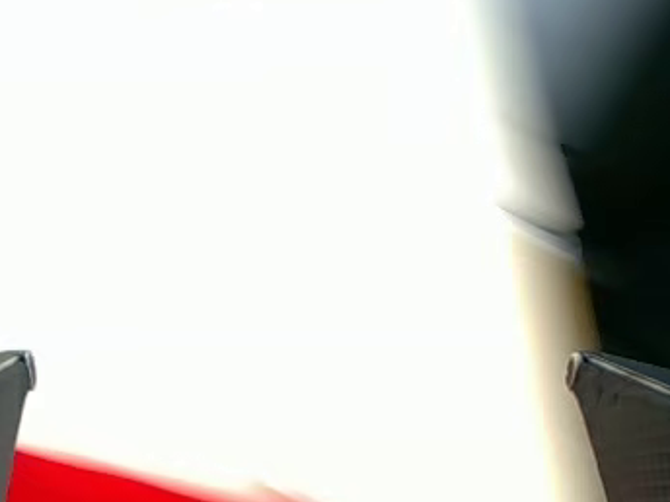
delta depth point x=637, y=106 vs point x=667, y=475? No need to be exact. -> 0.75 metres, approximately.
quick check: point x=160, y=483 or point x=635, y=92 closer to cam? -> Looks like point x=160, y=483.
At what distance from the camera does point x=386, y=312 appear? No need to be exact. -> 0.30 metres or so.
